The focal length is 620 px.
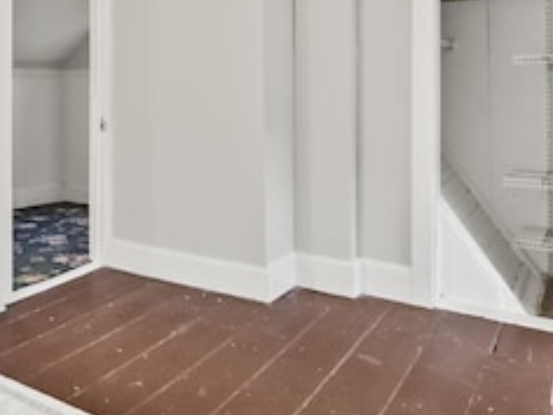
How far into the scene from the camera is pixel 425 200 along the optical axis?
11.1 ft

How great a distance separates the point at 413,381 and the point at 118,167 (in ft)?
6.66

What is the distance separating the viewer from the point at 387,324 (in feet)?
10.6

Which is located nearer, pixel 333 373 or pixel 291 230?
pixel 333 373

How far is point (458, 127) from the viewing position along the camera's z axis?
4272 millimetres

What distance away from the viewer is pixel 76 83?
5628mm

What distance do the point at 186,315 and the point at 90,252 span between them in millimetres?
1150

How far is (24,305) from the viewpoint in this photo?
3.16m

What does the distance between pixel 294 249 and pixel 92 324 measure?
4.07ft

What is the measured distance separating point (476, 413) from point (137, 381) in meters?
1.21

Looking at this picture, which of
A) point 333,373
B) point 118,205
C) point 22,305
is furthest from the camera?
point 118,205

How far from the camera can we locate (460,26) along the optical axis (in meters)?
4.14

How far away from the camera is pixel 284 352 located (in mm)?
2832

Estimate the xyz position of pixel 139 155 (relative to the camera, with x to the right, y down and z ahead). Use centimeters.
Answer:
(-85, -32, 366)

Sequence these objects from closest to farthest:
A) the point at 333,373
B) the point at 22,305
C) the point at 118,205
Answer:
the point at 333,373
the point at 22,305
the point at 118,205

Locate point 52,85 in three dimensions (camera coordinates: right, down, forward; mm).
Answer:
(-2184, -1173, 5602)

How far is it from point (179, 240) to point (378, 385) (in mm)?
1453

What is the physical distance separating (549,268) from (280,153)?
1966 millimetres

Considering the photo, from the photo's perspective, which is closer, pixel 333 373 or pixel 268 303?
pixel 333 373

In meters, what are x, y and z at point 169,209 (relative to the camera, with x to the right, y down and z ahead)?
(-0.65, 0.00, 3.62)

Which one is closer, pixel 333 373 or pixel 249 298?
pixel 333 373

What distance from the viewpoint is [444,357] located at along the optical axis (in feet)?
9.54

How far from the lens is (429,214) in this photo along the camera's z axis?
3.39 metres
